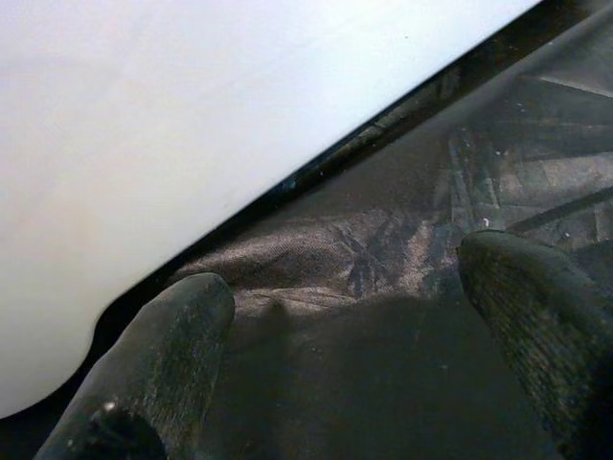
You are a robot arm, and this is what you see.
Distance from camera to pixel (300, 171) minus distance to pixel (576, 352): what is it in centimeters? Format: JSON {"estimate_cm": 11.9}
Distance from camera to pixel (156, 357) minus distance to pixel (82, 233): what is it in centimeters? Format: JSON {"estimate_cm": -7.4}
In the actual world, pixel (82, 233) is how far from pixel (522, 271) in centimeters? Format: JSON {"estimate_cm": 13.7}
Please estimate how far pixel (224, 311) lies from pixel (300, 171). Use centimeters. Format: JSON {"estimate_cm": 9.9}
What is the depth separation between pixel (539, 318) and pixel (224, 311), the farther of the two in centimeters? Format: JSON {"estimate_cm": 2.5}
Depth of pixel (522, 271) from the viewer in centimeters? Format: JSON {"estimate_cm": 7.5}
